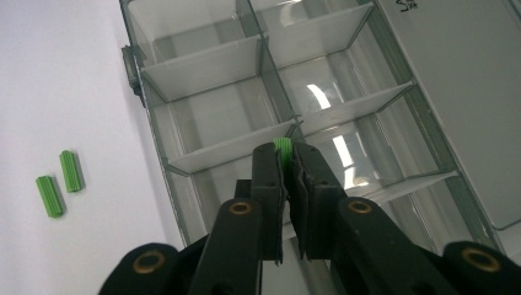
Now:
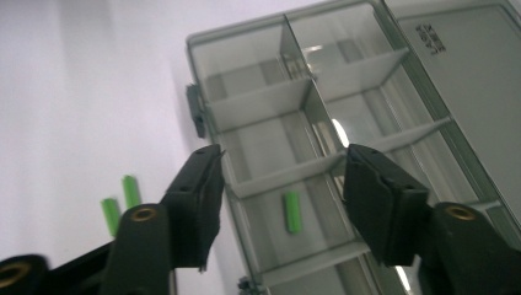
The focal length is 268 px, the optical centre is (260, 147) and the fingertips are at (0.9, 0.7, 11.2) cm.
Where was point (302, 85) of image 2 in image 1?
[254, 46]
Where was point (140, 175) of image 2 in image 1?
[80, 150]
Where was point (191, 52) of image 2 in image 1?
[125, 6]
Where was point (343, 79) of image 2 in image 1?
[302, 39]
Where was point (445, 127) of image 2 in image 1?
[408, 91]
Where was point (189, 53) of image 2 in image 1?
[123, 8]
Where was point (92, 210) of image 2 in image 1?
[28, 189]
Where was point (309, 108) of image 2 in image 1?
[265, 73]
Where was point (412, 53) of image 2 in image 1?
[377, 8]
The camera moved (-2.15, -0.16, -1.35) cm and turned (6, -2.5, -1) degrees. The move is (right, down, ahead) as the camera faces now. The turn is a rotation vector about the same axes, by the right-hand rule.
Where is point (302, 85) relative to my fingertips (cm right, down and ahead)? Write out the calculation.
In image 1: (254, 46)
Lens distortion: small
Without the rotation = (254, 46) rotated by (-6, 2.5, 1) degrees = (267, 77)
Parallax in x = 267 - 302 = -35 px
Pixels from centre = 267 - 260 = 7 px
Depth = (focal length · move right - pixels from centre · move ahead) / parallax = (268 · (-2.15) - 7 · (-1.35)) / (-35) = (-576.2 - (-9.45)) / (-35) = -566.75 / (-35) = 16.2 cm
Right of the camera = (x - centre x) · depth / focal length = (302 - 260) · 16.2 / 268 = 2.5 cm
Down from the camera = (y - centre y) · depth / focal length = (85 - 147) · 16.2 / 268 = -3.7 cm
From the fingertips = (right, down, depth) - fingertips = (2.5, -3.7, 16.2) - (0.9, 0.7, 11.2) = (1.6, -4.4, 5.0) cm
Between the fingers? no
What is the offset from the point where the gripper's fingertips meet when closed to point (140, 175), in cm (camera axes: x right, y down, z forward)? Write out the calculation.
In image 1: (80, 150)
Lens distortion: small
Without the rotation = (80, 150) rotated by (-6, 2.5, 1) degrees = (95, 175)
Parallax in x = 95 - 140 = -45 px
Pixels from centre = 95 - 260 = -165 px
Depth = (focal length · move right - pixels from centre · move ahead) / parallax = (268 · (-2.15) - (-165) · (-1.35)) / (-45) = (-576.2 - 222.75) / (-45) = -798.95 / (-45) = 17.8 cm
Right of the camera = (x - centre x) · depth / focal length = (140 - 260) · 17.8 / 268 = -8.0 cm
Down from the camera = (y - centre y) · depth / focal length = (175 - 147) · 17.8 / 268 = 1.9 cm
From the fingertips = (right, down, depth) - fingertips = (-8.0, 1.9, 17.8) - (0.9, 0.7, 11.2) = (-8.9, 1.2, 6.6) cm
Between the fingers? no
